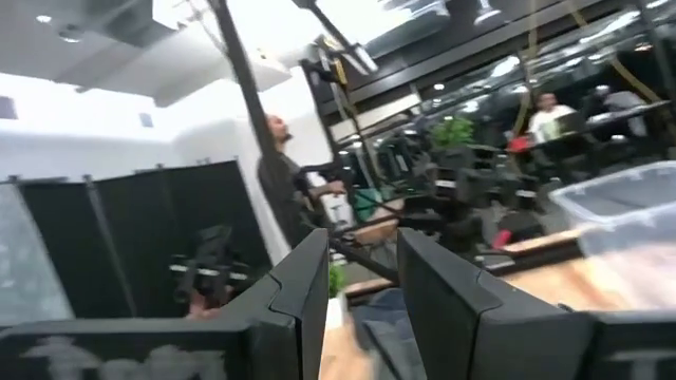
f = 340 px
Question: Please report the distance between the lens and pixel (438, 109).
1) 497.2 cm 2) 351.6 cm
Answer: 1) 497.2 cm

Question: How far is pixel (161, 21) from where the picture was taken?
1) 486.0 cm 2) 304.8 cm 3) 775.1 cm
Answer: 2) 304.8 cm

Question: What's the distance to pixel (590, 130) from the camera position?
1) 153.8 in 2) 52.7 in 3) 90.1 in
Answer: 1) 153.8 in

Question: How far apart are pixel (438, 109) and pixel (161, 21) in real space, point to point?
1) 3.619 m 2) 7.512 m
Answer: 1) 3.619 m

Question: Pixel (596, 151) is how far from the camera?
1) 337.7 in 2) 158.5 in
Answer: 2) 158.5 in

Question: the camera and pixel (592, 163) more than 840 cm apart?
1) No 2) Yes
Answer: 1) No

